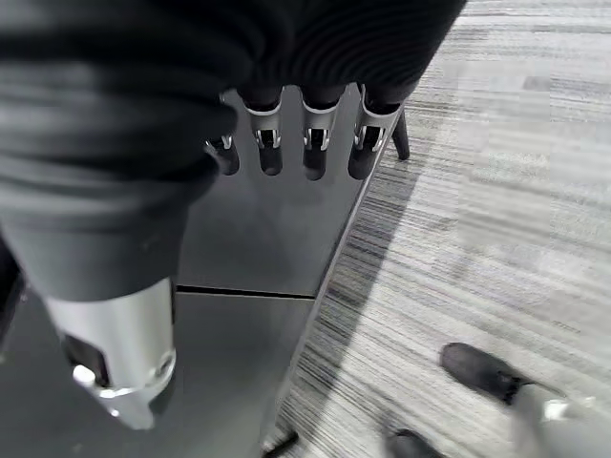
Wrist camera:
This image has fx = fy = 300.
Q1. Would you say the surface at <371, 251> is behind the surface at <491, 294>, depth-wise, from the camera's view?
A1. yes

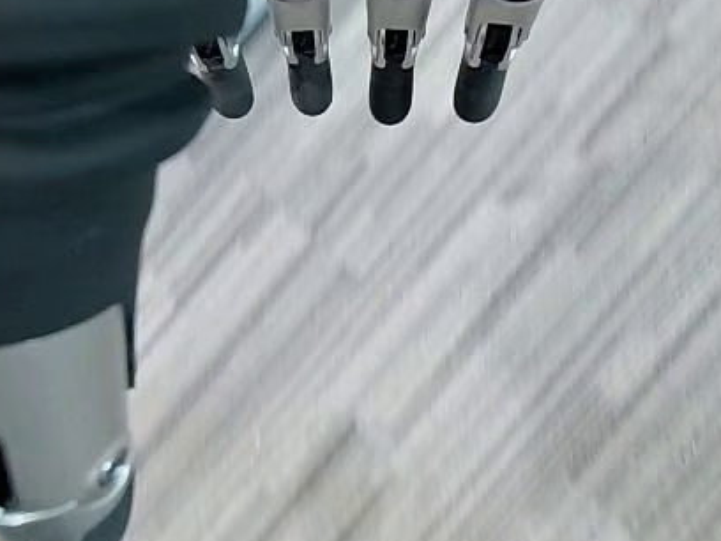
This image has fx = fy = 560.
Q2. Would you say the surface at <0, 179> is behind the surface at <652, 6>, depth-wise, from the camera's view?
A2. no

